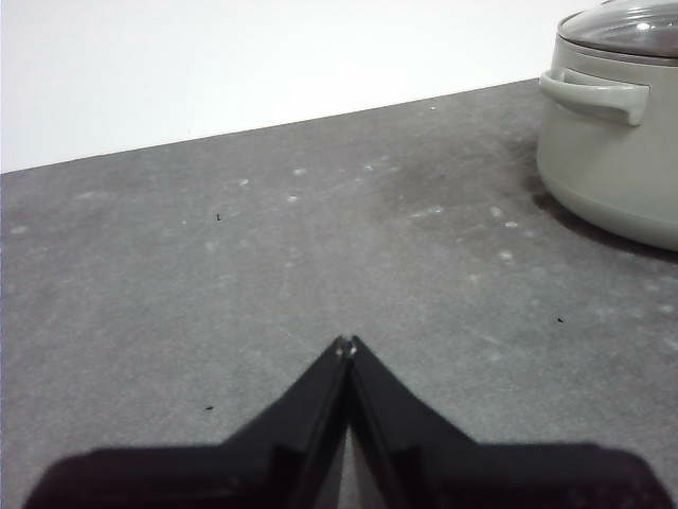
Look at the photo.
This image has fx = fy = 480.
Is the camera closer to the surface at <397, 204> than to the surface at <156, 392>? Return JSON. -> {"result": false}
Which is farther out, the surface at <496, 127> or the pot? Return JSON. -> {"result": "surface at <496, 127>"}
